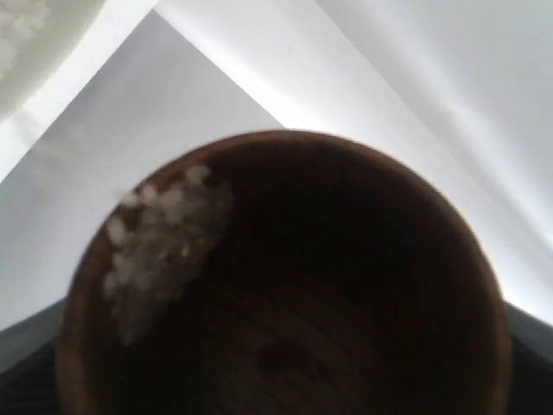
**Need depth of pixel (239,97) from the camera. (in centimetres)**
33.3 cm.

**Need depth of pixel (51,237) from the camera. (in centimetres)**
33.4 cm.

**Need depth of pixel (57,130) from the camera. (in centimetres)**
32.9 cm.

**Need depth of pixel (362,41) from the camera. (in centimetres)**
30.2 cm.

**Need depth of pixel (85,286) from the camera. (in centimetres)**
7.1 cm.

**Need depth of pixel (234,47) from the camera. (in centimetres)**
29.3 cm.

